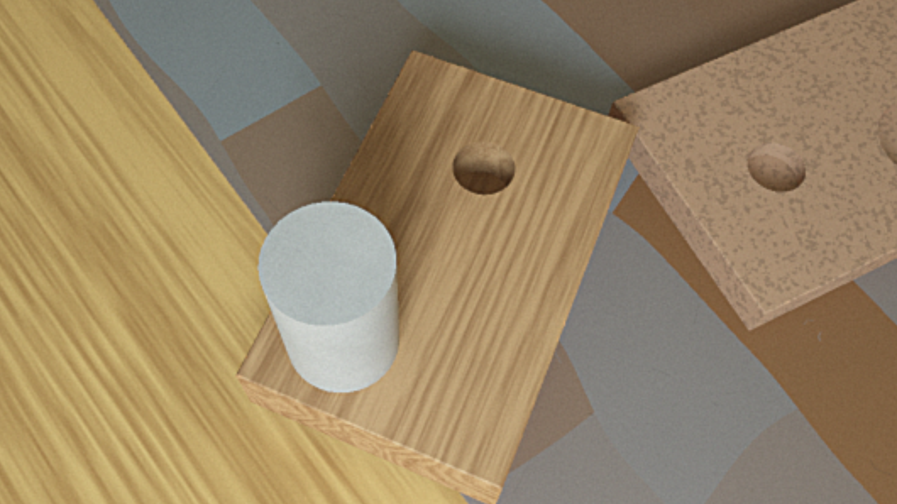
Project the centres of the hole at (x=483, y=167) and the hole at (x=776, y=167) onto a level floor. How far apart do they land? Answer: about 0.101m
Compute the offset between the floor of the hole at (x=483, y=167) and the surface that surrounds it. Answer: about 0.019m
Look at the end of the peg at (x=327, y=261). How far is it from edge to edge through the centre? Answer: about 0.033m
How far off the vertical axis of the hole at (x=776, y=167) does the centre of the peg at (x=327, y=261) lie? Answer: about 0.159m
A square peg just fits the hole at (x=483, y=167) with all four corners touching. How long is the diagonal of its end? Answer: about 0.020m
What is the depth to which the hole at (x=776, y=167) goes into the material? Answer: about 0.007m
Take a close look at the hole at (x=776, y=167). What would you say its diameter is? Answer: about 0.020m
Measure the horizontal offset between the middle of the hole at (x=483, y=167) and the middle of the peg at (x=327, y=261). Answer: about 0.073m
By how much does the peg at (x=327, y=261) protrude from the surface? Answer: about 0.051m
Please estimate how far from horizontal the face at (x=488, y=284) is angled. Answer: about 0°
